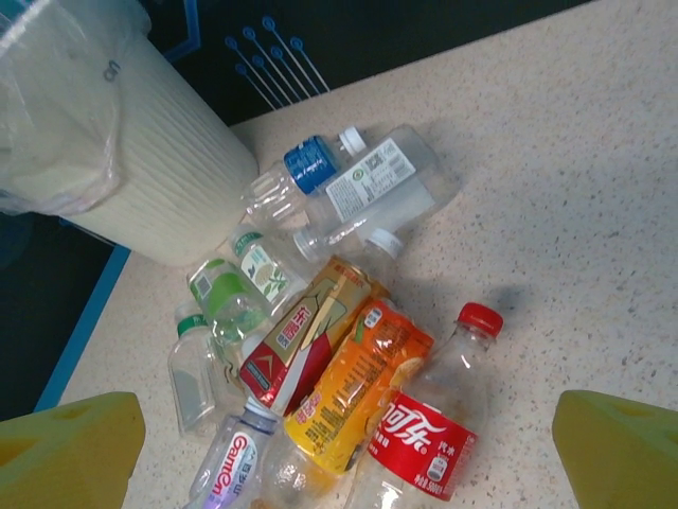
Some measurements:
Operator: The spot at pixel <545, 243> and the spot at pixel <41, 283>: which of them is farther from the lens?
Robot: The spot at pixel <41, 283>
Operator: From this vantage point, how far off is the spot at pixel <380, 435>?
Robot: 272 millimetres
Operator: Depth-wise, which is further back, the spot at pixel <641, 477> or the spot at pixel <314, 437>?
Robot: The spot at pixel <314, 437>
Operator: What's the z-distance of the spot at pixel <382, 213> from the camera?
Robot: 384 millimetres
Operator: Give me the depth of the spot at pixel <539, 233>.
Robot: 341 millimetres
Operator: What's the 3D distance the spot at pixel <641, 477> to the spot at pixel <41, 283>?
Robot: 828 millimetres
